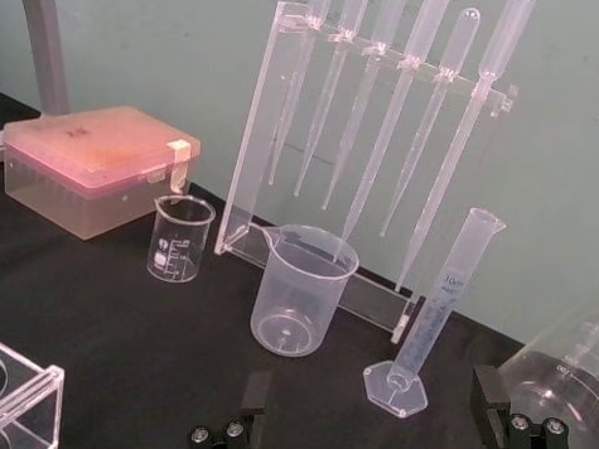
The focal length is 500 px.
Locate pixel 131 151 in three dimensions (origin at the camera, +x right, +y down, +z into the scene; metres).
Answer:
(-0.122, -0.053, 0.373)

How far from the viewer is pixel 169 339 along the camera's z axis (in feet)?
0.99

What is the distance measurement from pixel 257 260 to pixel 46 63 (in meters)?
0.23

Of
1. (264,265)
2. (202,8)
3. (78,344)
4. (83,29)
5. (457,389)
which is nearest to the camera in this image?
(78,344)

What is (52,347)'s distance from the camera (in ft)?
0.91

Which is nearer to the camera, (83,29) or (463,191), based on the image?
(463,191)

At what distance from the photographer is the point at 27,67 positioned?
858mm

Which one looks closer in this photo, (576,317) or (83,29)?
(576,317)

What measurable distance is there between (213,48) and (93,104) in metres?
0.25

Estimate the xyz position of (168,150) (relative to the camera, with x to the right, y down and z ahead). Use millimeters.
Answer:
(-101, -58, 395)

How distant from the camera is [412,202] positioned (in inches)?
24.66

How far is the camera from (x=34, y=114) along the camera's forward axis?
1.647 ft

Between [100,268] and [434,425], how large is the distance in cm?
23.7

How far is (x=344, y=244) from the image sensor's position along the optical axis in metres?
0.32

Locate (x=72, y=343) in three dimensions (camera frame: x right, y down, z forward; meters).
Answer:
(-0.122, 0.065, 0.282)

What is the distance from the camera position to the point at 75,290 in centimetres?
31.7

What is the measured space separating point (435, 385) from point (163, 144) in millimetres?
271

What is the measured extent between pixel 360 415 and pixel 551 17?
0.48m

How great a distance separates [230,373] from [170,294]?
0.07m

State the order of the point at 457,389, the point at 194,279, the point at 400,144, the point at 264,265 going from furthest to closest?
1. the point at 400,144
2. the point at 264,265
3. the point at 194,279
4. the point at 457,389

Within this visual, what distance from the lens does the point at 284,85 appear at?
34.3 cm

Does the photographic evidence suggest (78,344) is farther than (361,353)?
No

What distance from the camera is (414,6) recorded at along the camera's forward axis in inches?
22.62
